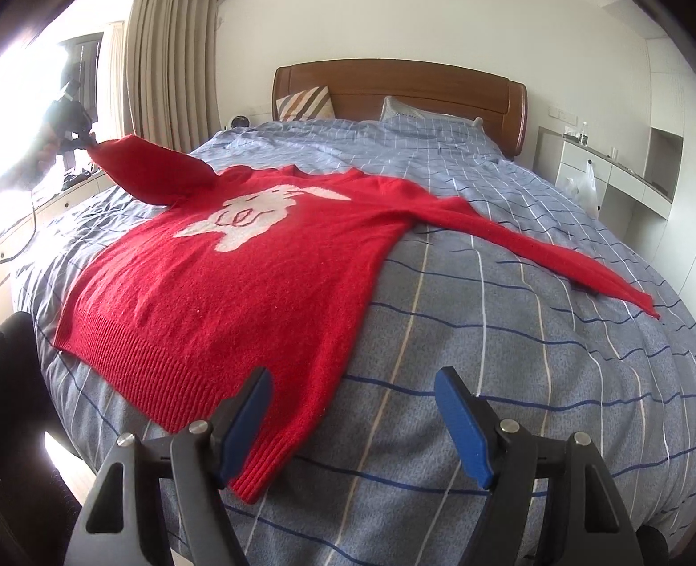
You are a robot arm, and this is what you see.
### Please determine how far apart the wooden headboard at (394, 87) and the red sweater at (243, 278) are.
Approx. 73.0 inches

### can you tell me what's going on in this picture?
a red sweater with a white design is spread out on a bed with a blue-grey checked cover, with dark gripper jaws in the foreground and another gripper-like device by one sleeve.

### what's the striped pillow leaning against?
the wooden headboard

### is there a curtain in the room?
yes, there's a long beige curtain at the back left.

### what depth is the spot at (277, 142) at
Approx. 39.4 inches

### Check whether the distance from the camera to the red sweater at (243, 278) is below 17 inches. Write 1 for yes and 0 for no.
1

